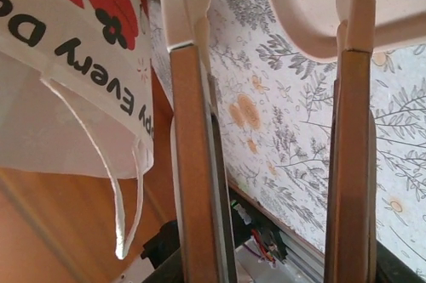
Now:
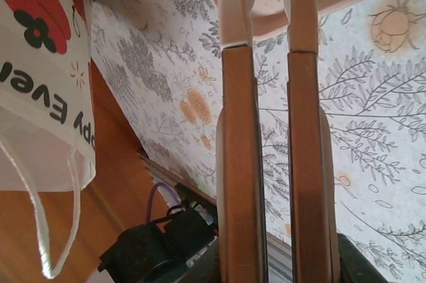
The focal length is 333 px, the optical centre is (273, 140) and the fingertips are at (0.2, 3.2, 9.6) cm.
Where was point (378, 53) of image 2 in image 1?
out of view
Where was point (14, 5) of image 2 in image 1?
[96, 4]
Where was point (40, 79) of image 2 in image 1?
[114, 73]
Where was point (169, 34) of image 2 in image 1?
[226, 41]
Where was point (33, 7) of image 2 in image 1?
[110, 6]
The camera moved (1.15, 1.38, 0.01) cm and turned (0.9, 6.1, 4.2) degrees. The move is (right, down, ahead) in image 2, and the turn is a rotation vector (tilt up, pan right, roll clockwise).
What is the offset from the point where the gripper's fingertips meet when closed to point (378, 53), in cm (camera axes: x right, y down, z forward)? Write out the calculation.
In image 1: out of view, so can't triangulate
Estimated depth ≈ 14.3 cm
Right of the camera = (x - centre x) · depth / focal length = (378 - 273) · 14.3 / 333 = 4.5 cm
Down from the camera = (y - centre y) · depth / focal length = (53 - 140) · 14.3 / 333 = -3.7 cm
From the fingertips = (right, down, depth) - fingertips = (4.5, -3.7, 14.3) - (0.2, 3.2, 9.6) = (4.3, -6.9, 4.7) cm
If I closed now, would that point be between the fingertips? no
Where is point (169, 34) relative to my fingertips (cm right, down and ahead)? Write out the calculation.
In image 1: (226, 41)
Lens distortion: small
Corrected for the turn = (226, 41) rotated by (-0.9, -6.1, -4.2) degrees = (182, 50)
Parallax in y = 50 - 34 = 16 px
Pixels from centre = 50 - 140 = -90 px
Depth = (focal length · move down - pixels from centre · move ahead) / parallax = (333 · 1.38 - (-90) · 0.01) / 16 = (459.54 - (-0.9)) / 16 = 460.44 / 16 = 28.8 cm
Right of the camera = (x - centre x) · depth / focal length = (169 - 273) · 28.8 / 333 = -9.0 cm
Down from the camera = (y - centre y) · depth / focal length = (34 - 140) · 28.8 / 333 = -9.2 cm
From the fingertips = (right, down, depth) - fingertips = (-9.0, -9.2, 28.8) - (0.2, 3.2, 9.6) = (-9.2, -12.4, 19.2) cm
If I closed now, would that point be between the fingertips? no
